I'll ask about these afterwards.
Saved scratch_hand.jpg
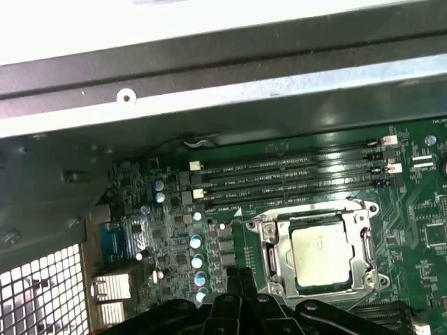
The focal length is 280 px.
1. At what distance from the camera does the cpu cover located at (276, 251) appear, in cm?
It's roughly 20.7 cm from the lens.
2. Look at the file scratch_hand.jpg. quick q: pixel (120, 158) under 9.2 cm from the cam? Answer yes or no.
no
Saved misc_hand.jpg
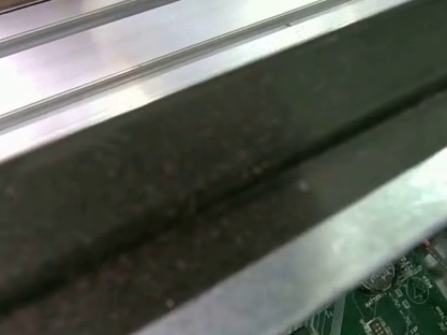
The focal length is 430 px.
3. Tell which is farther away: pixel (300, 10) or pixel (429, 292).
Pixel (300, 10) is farther.
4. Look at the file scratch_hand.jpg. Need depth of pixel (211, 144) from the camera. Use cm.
That's 21.3 cm.
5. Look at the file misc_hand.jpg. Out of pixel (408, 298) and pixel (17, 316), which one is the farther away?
Pixel (408, 298), I'd say.
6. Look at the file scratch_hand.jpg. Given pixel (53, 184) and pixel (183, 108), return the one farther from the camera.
Pixel (53, 184), it's more distant.
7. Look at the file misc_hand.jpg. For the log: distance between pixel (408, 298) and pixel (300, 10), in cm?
Straight line: 17.9 cm.
